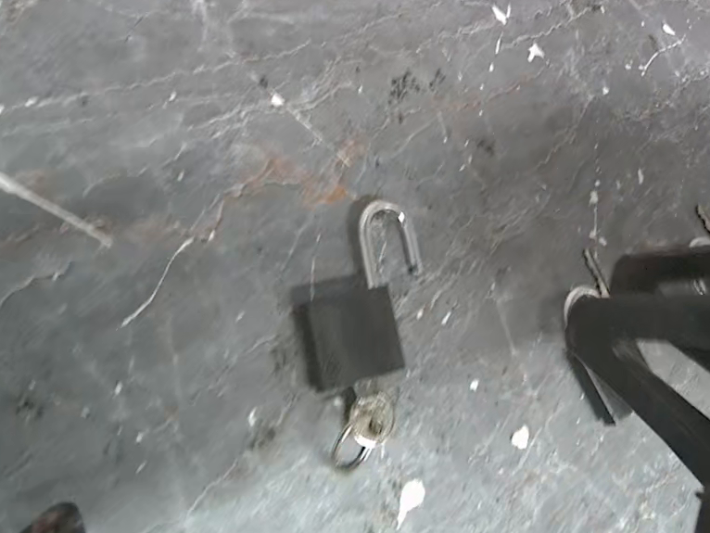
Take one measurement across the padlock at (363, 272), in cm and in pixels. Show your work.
Physical size ~ 6.8 cm
Edge pixels: (344, 389), (376, 200)
Size in the image = sqrt((376 - 344)**2 + (389 - 200)**2) = 192 px
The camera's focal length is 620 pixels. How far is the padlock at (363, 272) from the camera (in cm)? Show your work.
Depth = focal length * physical size / size in the image = 620 * 6.8 / 192 = 22.0 cm
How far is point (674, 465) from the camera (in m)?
0.273
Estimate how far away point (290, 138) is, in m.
0.234
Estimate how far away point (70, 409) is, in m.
0.177
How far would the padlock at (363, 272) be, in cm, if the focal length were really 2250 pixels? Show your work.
Depth = focal length * physical size / size in the image = 2250 * 6.8 / 192 = 79.7 cm
